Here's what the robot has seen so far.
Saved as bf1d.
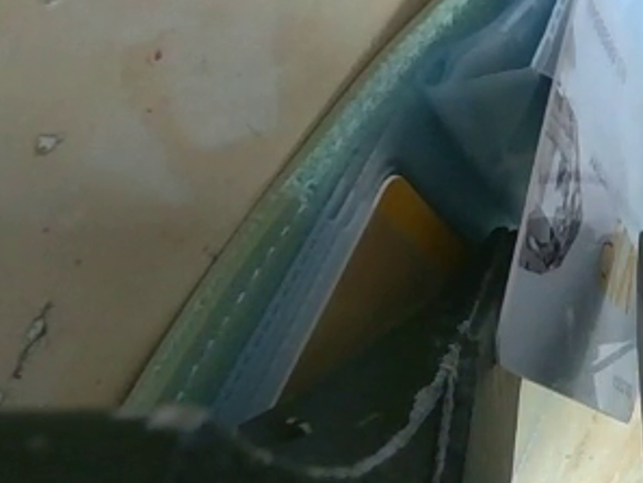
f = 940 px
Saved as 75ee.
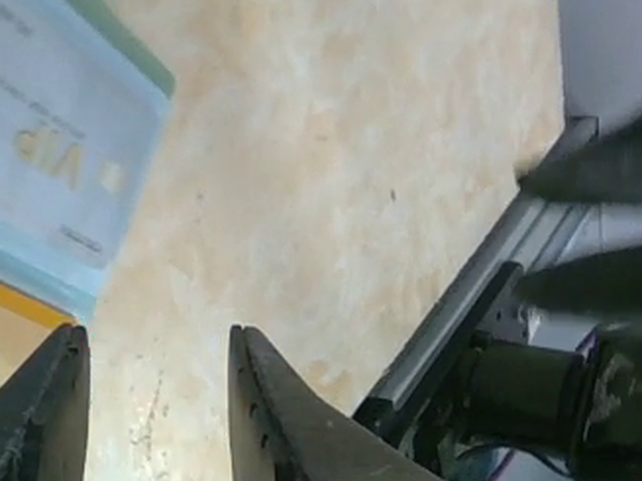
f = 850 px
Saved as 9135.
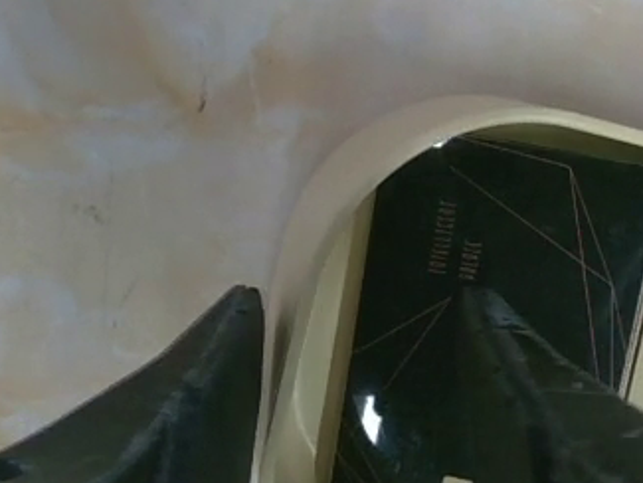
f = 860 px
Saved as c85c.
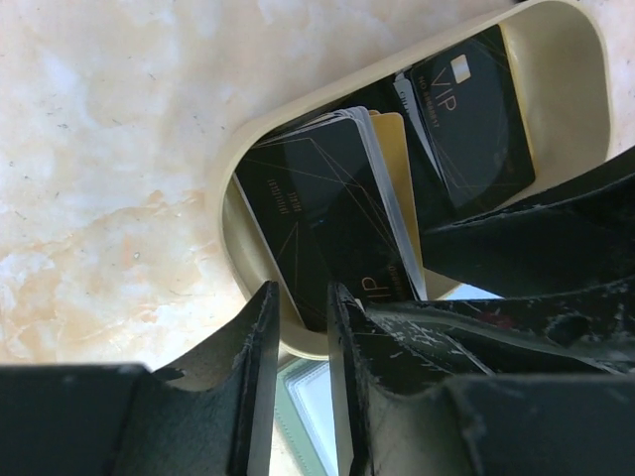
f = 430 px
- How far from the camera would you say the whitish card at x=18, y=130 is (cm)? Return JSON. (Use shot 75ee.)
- {"result_cm": 21.5}
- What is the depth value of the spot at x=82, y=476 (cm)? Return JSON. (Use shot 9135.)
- {"result_cm": 7.3}
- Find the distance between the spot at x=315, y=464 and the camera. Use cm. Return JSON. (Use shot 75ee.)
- {"result_cm": 8.8}
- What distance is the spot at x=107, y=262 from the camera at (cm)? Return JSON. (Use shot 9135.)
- {"result_cm": 17.3}
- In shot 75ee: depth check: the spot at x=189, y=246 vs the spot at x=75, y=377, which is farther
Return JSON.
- {"result": "spot at x=189, y=246"}
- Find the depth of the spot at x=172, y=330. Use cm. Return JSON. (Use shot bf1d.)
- {"result_cm": 11.2}
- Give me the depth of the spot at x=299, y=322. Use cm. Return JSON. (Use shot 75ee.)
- {"result_cm": 37.8}
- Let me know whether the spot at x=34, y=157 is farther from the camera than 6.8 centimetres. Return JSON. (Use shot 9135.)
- {"result": true}
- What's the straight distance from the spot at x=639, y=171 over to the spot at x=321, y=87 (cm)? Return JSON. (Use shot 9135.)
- {"result_cm": 6.4}
